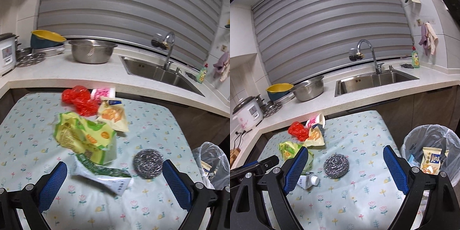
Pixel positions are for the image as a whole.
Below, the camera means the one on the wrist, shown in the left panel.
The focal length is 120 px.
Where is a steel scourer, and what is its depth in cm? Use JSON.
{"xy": [148, 163], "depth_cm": 25.6}
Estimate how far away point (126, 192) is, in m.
0.233
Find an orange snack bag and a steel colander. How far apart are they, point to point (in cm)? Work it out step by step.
Orange snack bag: at (113, 115), depth ≈ 35.3 cm
Steel colander: at (92, 50), depth ≈ 49.6 cm
Difference across the image ≈ 35.2 cm
Depth difference = 49.6 - 35.3 = 14.3 cm
Distance = √(difference across the image² + depth difference²) = √(35.2² + 14.3²) = 38.0 cm
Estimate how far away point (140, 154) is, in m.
0.282
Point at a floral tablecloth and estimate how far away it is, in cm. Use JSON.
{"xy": [133, 210], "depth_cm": 20.5}
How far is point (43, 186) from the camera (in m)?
0.068
